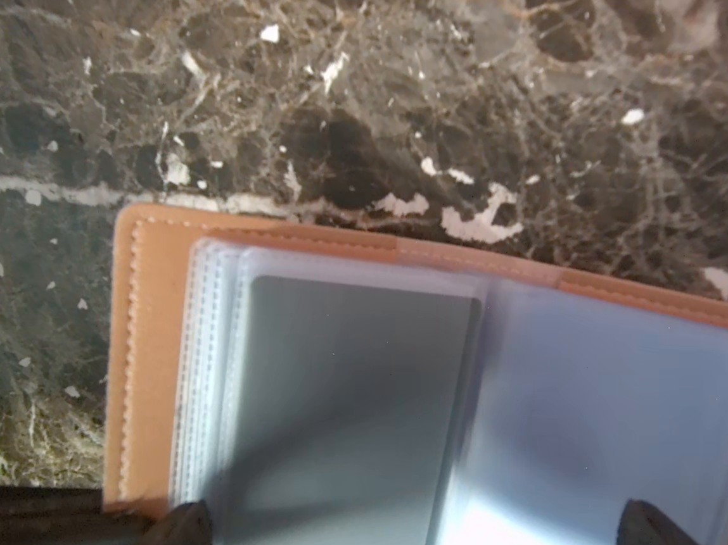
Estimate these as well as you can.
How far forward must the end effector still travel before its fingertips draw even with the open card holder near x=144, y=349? about 1.0 centimeters
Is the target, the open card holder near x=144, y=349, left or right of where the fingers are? left
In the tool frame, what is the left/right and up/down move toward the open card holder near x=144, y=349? left by 5.6 centimeters, then up by 3.6 centimeters
